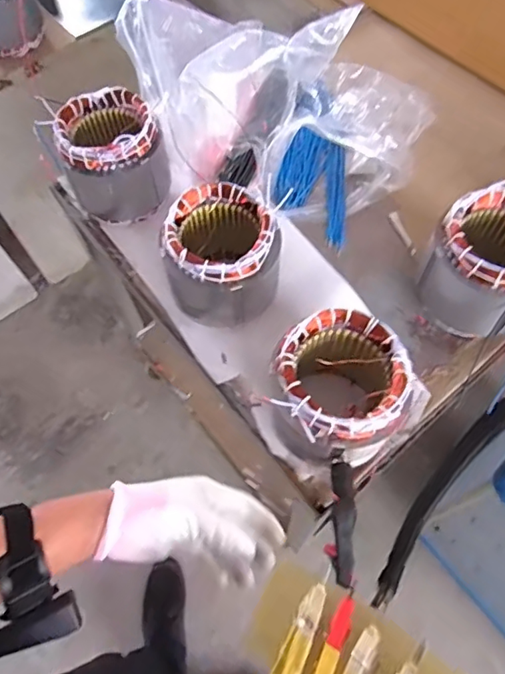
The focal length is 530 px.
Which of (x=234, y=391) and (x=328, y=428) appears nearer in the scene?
(x=328, y=428)

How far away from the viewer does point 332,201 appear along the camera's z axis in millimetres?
879

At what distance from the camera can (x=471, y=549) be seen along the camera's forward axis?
1297 millimetres

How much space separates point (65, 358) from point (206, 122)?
106.7cm

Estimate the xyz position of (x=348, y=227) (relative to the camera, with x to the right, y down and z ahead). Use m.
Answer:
(0.157, -0.181, 0.858)

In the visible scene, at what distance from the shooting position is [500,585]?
128.4 cm

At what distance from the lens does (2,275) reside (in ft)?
5.419

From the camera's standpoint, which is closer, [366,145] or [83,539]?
[83,539]

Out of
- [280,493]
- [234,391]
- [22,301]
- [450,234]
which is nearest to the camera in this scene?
[450,234]

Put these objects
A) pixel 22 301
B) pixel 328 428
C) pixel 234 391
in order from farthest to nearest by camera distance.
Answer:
pixel 22 301 → pixel 234 391 → pixel 328 428

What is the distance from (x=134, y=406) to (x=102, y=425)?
0.358ft

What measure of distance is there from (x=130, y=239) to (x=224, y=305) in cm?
25.1

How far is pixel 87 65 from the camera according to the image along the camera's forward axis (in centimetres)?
123.3

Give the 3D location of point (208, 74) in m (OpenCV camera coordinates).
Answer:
(-0.069, -0.410, 0.787)

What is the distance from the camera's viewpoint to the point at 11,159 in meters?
1.310

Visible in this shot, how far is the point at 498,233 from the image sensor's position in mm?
706

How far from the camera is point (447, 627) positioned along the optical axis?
1.409 meters

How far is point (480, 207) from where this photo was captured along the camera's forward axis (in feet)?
2.257

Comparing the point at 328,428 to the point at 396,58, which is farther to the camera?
the point at 396,58

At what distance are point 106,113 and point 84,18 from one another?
0.893 m

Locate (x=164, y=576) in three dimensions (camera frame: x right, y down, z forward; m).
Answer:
(-0.222, 0.594, 1.392)

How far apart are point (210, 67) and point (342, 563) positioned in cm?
69.7

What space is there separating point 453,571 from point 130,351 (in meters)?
1.067
